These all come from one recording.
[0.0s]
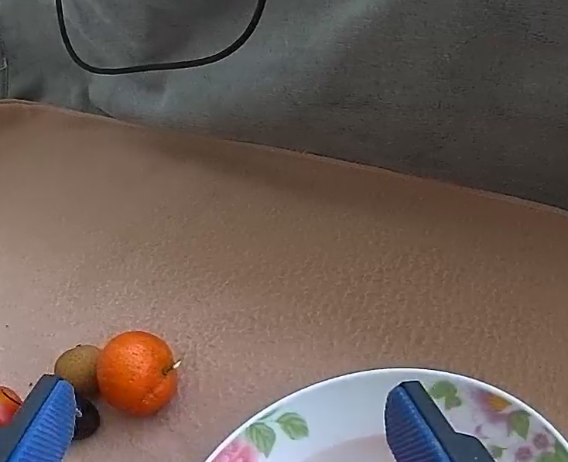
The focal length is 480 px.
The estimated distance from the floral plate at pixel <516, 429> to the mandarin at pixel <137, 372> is 16.9 centimeters.
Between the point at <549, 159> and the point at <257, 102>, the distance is 16.8 centimeters.
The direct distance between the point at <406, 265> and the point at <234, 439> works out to 13.4 centimeters.
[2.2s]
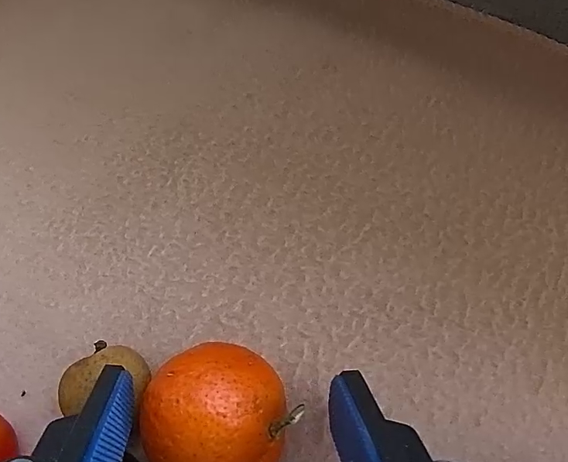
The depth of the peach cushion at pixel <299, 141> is 16.6 centimeters.
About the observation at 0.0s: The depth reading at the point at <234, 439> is 18.0 centimeters.
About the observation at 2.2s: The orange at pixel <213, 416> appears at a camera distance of 10.4 centimeters.
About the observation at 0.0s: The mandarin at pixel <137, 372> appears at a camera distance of 20.3 centimeters.
